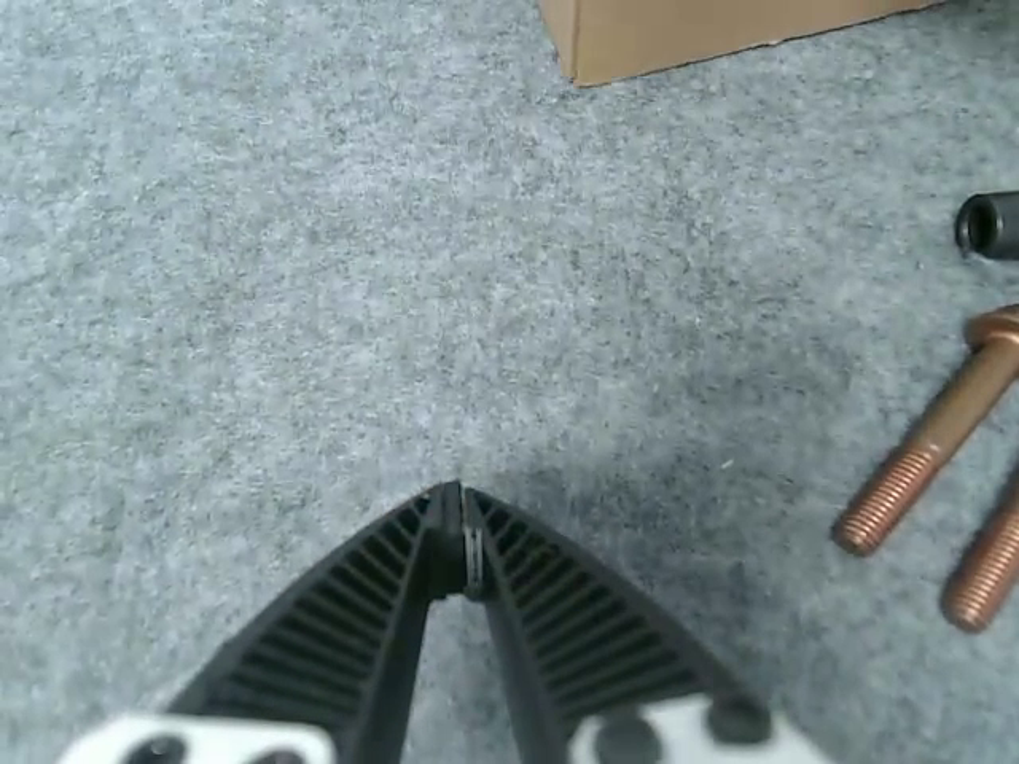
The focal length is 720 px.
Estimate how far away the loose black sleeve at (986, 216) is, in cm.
18.8
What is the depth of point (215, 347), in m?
0.190
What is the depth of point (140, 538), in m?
0.170
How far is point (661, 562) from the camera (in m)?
0.164
